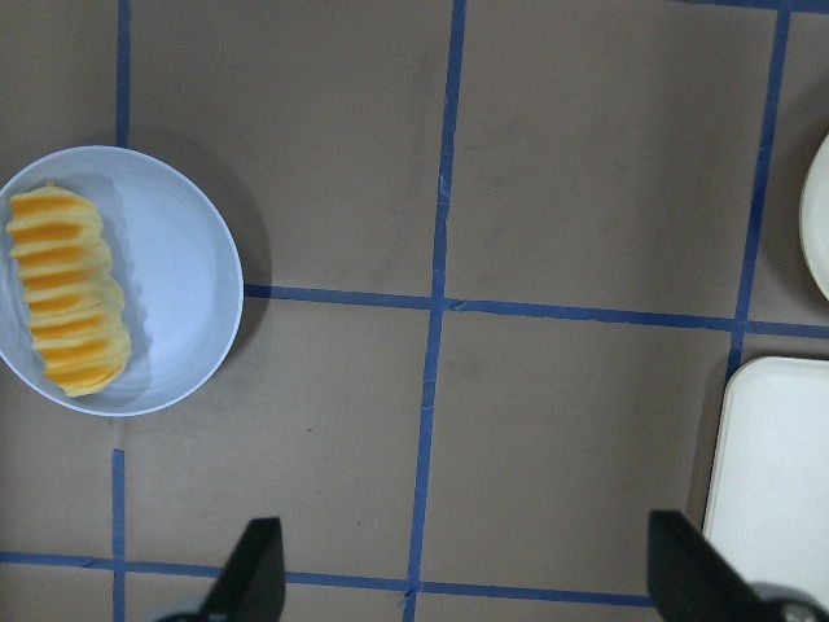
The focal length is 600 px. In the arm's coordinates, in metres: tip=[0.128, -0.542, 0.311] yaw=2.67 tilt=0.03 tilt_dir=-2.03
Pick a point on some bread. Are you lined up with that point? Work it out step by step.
Bread: at (73, 297)
Spot straight below the gripper: (434, 351)
Gap right in the image ~ -0.257 m
Gap up in the image ~ 0.051 m
Image right, in the arm's axes = (cos(yaw), sin(yaw)) = (cos(2.67), sin(2.67)) = (-0.891, 0.454)
Image up, in the arm's axes = (-sin(yaw), cos(yaw)) = (-0.454, -0.891)
Move = gap right * image right + gap up * image up = -0.257 * (-0.891, 0.454) + 0.051 * (-0.454, -0.891) = (0.206, -0.162) m
Goal = tip + move = (0.128, -0.542) + (0.206, -0.162) = (0.334, -0.704) m
Distance to move = sqrt(0.206**2 + (-0.162)**2) = 0.262 m
Lined up (within 0.02 m)? 0.262 >= 0.02, so no
